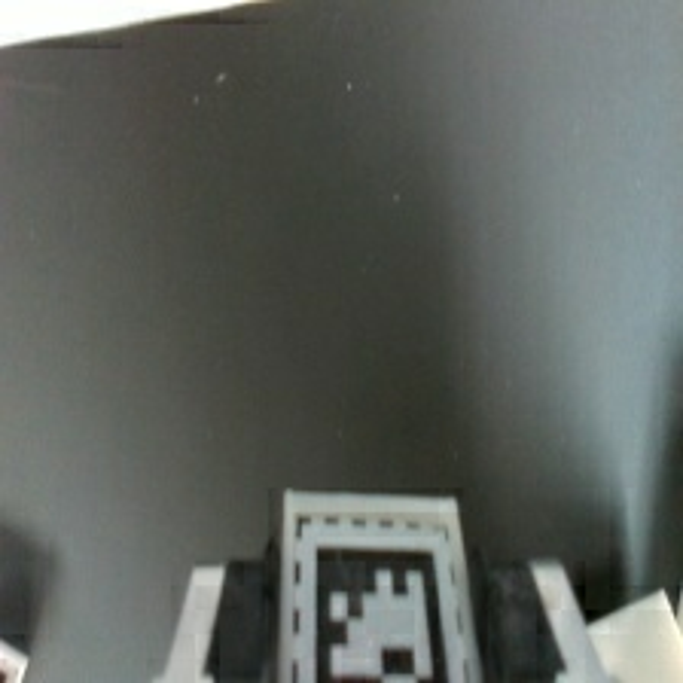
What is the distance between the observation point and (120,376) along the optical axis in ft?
0.568

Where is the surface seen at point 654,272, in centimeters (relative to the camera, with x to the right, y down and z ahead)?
(10.7, -1.2, 16.9)

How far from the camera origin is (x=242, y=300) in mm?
166

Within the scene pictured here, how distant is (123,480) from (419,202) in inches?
4.99

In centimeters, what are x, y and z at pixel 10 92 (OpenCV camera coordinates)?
(-10.0, -4.1, 14.3)

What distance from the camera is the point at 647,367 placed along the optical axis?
0.180 meters

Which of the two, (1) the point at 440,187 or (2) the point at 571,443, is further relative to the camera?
(2) the point at 571,443

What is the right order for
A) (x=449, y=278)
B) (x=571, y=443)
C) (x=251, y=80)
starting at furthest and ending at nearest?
(x=571, y=443) → (x=449, y=278) → (x=251, y=80)

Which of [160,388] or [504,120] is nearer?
[504,120]

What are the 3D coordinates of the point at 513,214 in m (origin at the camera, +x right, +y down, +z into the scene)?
(0.056, -0.023, 0.160)

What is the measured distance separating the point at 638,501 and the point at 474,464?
2.81 inches

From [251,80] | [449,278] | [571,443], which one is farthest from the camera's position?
[571,443]

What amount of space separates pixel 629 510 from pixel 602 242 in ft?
0.248

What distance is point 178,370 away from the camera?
173 millimetres

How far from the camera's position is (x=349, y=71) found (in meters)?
0.145

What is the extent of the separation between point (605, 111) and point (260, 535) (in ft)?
0.498

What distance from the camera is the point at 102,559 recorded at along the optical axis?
0.198m

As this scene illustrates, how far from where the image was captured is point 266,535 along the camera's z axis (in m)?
0.198

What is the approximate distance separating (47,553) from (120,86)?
0.389ft

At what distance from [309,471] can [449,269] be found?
7.0 cm

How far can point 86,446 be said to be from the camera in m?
0.182

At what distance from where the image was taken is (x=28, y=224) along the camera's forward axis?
155 mm

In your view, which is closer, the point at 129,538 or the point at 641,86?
the point at 641,86
